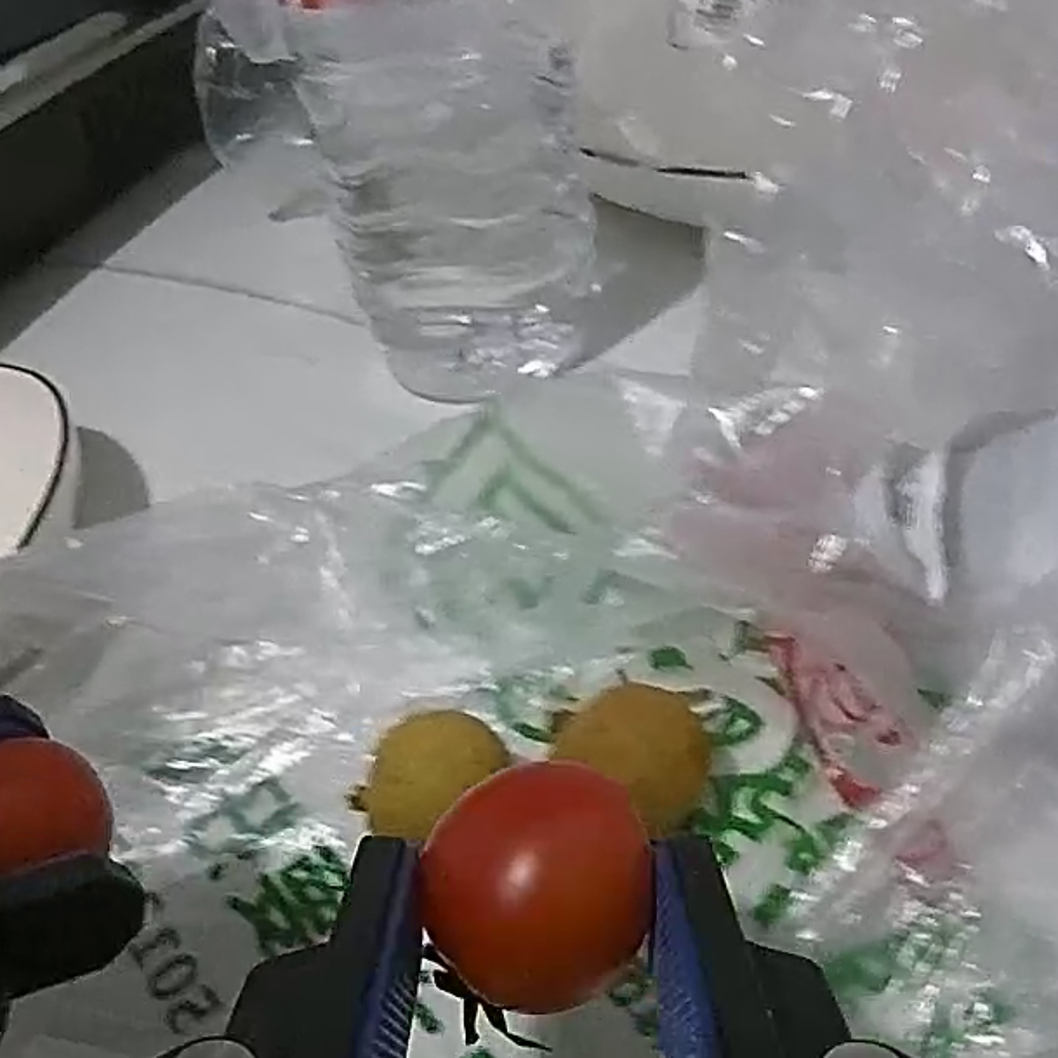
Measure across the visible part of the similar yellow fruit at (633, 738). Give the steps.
Actual size ≈ 2.3 cm
Endpoints: (588, 702), (703, 795)
Size in the image = √((703 - 588)² + (795 - 702)²) = 148 px
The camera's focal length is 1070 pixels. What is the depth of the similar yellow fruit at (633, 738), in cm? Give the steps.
Distance = focal length · actual size / size in the image = 1070 · 2.3 / 148 = 16.6 cm
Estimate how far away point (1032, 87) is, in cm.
13.2
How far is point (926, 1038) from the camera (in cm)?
13.7
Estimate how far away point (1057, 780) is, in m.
0.137
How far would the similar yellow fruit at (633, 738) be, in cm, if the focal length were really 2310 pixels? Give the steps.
Distance = focal length · actual size / size in the image = 2310 · 2.3 / 148 = 35.9 cm
